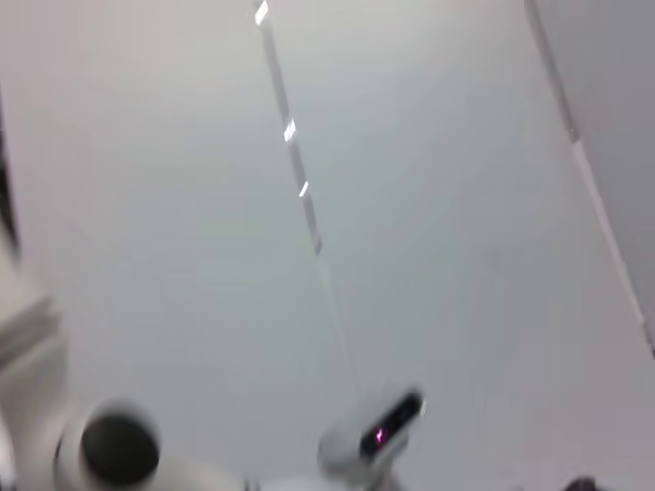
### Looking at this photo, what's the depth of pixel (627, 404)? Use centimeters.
82.8

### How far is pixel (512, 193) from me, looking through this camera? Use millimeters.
886

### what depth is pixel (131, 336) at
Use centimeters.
80.6

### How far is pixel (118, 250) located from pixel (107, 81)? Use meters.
0.243

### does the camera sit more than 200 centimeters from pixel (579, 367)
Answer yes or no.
no

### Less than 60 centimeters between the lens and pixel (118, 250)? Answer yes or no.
no

